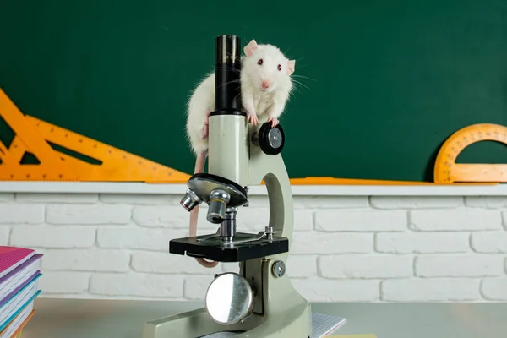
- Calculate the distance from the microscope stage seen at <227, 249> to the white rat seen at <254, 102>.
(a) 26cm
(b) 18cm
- (b)
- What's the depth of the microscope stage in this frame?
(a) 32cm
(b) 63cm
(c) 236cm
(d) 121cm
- (b)
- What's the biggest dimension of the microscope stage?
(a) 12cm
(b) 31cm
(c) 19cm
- (a)
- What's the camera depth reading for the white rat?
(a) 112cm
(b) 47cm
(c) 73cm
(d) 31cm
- (c)
